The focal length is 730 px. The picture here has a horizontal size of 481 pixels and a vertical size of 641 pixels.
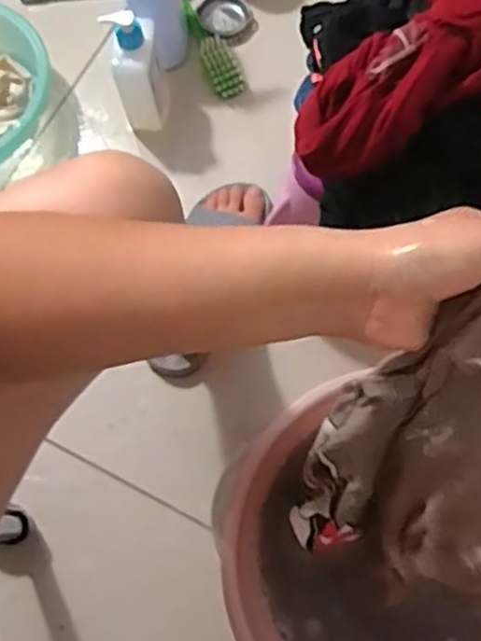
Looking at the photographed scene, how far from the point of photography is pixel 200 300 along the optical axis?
1.203 ft

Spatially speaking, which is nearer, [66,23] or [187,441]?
[187,441]

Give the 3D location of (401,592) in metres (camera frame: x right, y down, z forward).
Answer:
(0.170, 0.284, 0.793)

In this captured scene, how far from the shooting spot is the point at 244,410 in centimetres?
92.3

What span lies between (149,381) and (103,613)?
269 mm

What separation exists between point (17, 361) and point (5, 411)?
130 mm

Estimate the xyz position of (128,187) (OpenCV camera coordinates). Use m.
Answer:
(-0.068, -0.081, 0.440)

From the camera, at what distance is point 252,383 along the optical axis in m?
0.925

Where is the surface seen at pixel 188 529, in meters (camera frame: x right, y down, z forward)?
(-0.061, 0.246, 0.898)

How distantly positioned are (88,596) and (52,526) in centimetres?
9.4

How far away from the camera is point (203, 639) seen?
2.811ft

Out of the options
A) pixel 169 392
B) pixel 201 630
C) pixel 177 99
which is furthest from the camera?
pixel 177 99

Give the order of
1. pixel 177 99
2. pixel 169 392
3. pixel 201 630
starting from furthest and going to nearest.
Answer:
pixel 177 99 → pixel 169 392 → pixel 201 630

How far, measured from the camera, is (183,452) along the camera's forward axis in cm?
92.9

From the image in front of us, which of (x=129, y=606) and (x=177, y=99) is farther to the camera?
(x=177, y=99)

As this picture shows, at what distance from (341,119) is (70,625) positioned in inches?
25.99

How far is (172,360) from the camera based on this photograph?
906 mm

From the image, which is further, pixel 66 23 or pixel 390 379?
pixel 66 23

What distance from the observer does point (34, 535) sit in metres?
0.899

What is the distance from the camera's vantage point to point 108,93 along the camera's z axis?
104.1 centimetres

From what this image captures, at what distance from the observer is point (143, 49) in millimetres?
893

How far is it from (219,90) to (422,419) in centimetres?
70.9

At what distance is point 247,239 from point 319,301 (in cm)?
4.8
